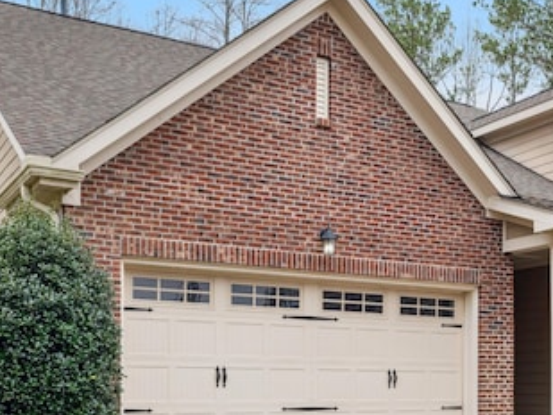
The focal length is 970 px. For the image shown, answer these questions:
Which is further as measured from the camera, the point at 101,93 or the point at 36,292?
the point at 101,93

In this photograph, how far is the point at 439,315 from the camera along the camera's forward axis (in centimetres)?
1328

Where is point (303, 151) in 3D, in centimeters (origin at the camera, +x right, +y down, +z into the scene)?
(34, -70, 1213)

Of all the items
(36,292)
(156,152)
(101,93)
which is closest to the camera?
(36,292)

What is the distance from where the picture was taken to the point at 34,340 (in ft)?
30.1

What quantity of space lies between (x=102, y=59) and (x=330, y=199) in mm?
4536

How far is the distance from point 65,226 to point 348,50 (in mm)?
4548

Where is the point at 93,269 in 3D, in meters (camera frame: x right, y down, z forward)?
(-1.81, 0.62, 10.04)

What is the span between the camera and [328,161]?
12309 mm

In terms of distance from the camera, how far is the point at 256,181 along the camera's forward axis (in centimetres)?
1173

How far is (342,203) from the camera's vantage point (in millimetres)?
12344

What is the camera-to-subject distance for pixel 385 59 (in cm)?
1280

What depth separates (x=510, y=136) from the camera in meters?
16.9

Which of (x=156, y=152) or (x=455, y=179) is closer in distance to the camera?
(x=156, y=152)

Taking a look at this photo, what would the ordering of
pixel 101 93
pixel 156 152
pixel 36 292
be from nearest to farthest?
pixel 36 292 < pixel 156 152 < pixel 101 93

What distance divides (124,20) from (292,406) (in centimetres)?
2210

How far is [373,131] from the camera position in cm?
1274

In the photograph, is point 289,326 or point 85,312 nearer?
point 85,312

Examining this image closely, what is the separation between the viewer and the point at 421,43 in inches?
1218

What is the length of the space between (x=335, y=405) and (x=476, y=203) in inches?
138

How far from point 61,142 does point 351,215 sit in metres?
3.63

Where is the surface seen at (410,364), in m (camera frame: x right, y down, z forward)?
(1.79, 2.09, 12.92)

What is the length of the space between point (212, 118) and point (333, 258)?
2.28 meters
